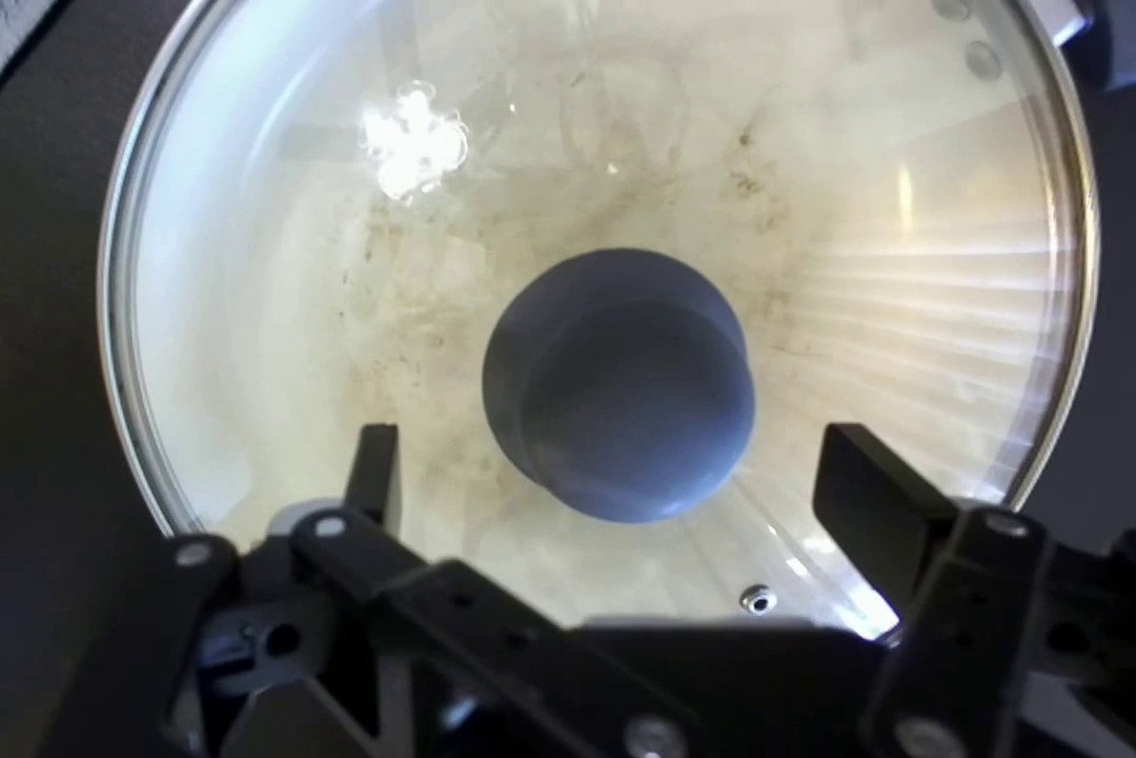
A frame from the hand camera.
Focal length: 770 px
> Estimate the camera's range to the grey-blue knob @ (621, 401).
168 millimeters
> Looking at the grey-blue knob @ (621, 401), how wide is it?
62 millimeters
